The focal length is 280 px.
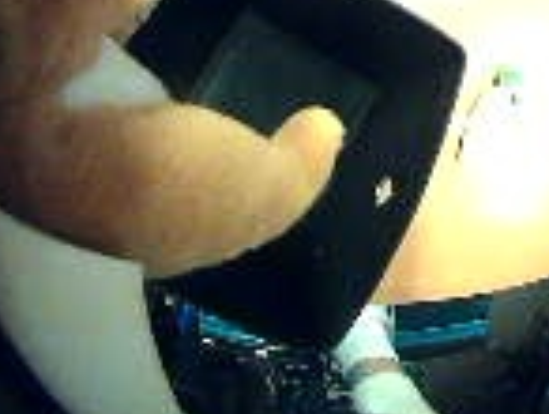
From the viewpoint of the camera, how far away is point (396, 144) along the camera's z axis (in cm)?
26.6

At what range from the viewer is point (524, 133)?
417 millimetres

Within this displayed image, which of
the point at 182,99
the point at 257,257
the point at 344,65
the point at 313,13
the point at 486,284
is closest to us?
the point at 313,13

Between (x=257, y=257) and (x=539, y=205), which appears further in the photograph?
(x=539, y=205)

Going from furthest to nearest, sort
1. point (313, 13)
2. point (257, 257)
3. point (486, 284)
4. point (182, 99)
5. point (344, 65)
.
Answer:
1. point (486, 284)
2. point (182, 99)
3. point (344, 65)
4. point (257, 257)
5. point (313, 13)

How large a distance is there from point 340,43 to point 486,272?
53.2 centimetres

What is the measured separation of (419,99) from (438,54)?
2.22 inches

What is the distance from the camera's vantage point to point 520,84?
1.269 feet

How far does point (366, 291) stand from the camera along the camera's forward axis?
224mm

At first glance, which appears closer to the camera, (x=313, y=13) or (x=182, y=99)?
(x=313, y=13)

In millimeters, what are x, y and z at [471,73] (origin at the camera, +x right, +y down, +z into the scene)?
(355, -229, 398)

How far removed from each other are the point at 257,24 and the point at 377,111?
0.247 m

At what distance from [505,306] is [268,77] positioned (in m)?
1.742

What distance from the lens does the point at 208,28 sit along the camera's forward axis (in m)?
0.380

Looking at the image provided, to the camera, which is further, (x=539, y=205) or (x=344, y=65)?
(x=539, y=205)

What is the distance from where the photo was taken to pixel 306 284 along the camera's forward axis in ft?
1.220

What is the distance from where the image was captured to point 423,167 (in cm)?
19.8

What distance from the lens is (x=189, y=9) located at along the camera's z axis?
12.15 inches

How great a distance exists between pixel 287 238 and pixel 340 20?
31.9 centimetres

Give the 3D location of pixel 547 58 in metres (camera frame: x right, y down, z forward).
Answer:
(0.580, -0.277, 0.357)

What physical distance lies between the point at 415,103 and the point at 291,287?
0.252 metres

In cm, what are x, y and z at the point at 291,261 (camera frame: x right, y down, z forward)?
(1.9, 7.2, 42.1)

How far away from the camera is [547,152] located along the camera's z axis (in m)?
0.421
